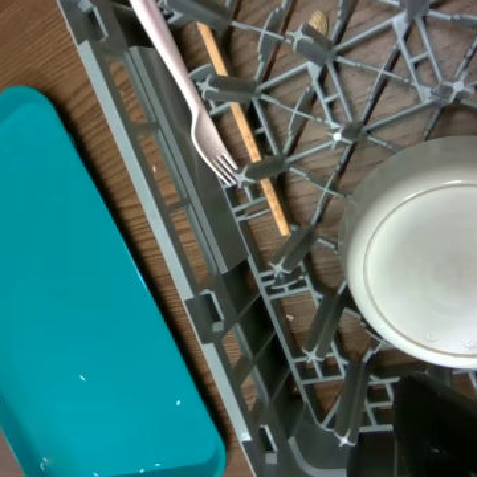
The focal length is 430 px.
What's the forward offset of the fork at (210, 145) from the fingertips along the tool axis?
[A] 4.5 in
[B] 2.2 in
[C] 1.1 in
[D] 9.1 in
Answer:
D
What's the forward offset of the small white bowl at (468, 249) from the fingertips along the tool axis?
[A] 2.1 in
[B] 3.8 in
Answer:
B
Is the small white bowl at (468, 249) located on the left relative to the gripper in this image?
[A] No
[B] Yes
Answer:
A
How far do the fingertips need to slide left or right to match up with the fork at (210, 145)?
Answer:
Right: 0.4 in.
